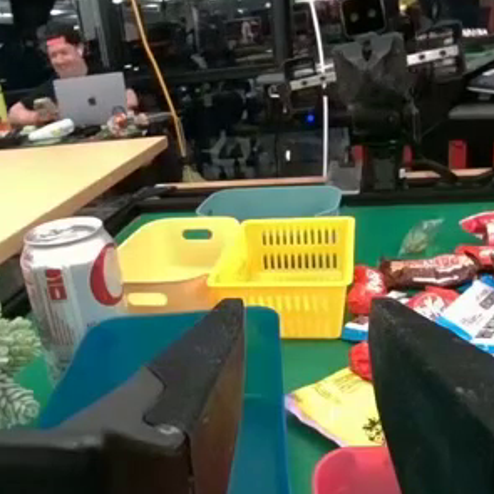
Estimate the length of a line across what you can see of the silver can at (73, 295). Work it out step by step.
Actual size ~ 6.2 cm
Edge pixels: (33, 306), (122, 283)
Size in pixels = sqrt((122 - 33)**2 + (306 - 283)**2) = 92 px
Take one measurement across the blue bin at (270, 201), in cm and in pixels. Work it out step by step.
Actual size ~ 16.5 cm
Edge pixels: (199, 206), (340, 199)
Size in pixels = sqrt((340 - 199)**2 + (206 - 199)**2) = 141 px
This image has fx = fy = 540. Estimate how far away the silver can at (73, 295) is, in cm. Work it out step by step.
Distance from the camera = focal length * actual size / size in pixels = 540 * 6.2 / 92 = 36.4 cm
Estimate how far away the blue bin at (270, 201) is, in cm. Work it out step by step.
Distance from the camera = focal length * actual size / size in pixels = 540 * 16.5 / 141 = 63.2 cm
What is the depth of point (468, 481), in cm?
6.5
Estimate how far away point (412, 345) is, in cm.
8.2
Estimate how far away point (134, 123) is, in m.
2.22
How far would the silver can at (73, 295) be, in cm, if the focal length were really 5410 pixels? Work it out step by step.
Distance from the camera = focal length * actual size / size in pixels = 5410 * 6.2 / 92 = 364.6 cm
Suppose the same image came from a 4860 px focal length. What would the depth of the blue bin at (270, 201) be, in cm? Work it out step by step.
Distance from the camera = focal length * actual size / size in pixels = 4860 * 16.5 / 141 = 568.7 cm
